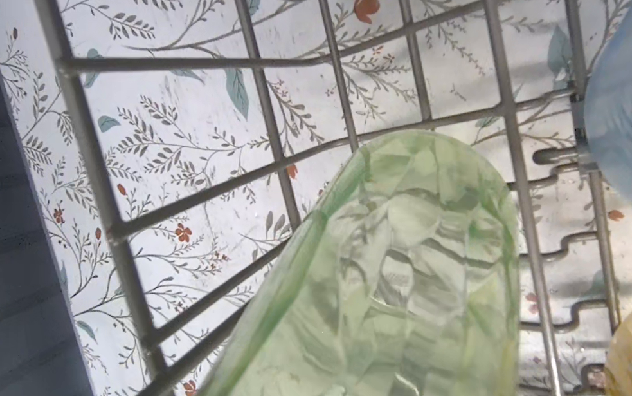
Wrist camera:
the spot at pixel x=125, y=40 z distance from camera: 31.7cm.
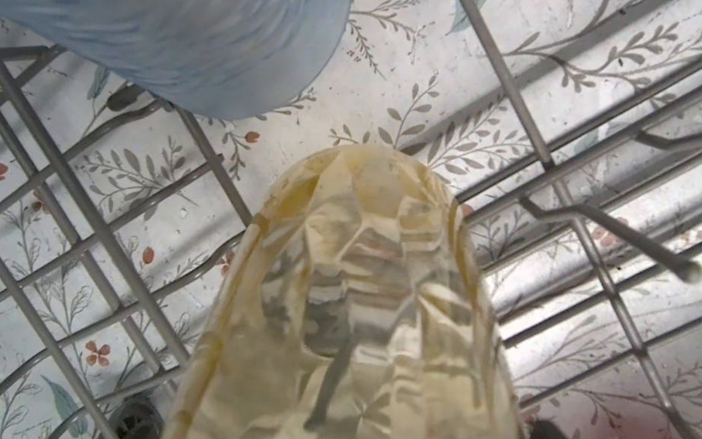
the spot at pixel x=19, y=359 z distance from camera: 26.5cm.
